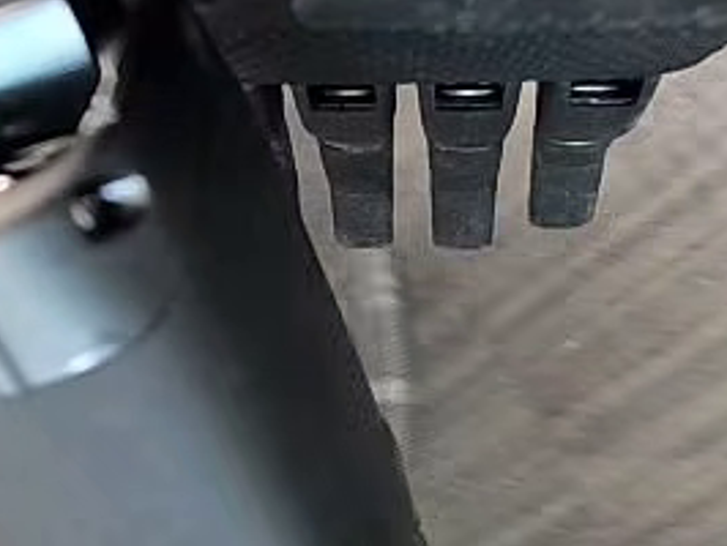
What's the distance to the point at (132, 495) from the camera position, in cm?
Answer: 6.1 cm
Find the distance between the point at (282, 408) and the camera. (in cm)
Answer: 6.8 cm
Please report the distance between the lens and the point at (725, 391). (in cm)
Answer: 63.0 cm
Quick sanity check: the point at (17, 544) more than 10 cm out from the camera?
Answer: Nope
